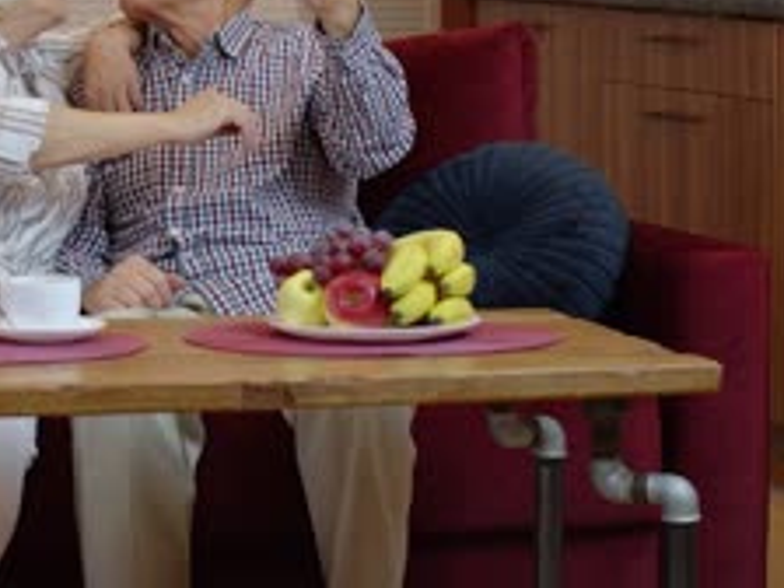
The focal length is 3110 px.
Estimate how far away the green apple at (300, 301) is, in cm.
319.7
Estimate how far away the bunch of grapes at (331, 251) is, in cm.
319.3
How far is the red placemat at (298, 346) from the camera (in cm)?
315.2
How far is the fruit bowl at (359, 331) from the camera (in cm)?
313.4
